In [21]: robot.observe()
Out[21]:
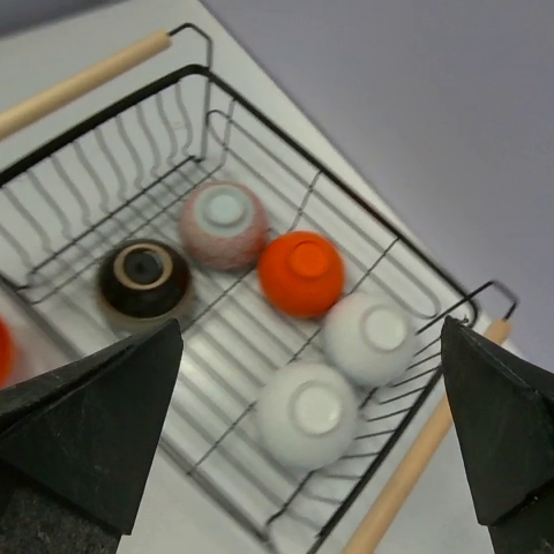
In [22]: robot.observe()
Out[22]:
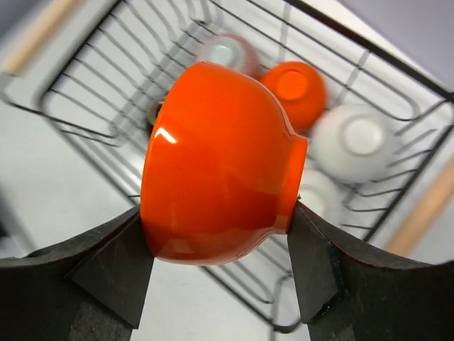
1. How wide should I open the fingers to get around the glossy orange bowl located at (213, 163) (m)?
Something like 0.065 m.
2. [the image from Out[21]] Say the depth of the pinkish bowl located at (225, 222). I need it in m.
Close to 0.525 m.
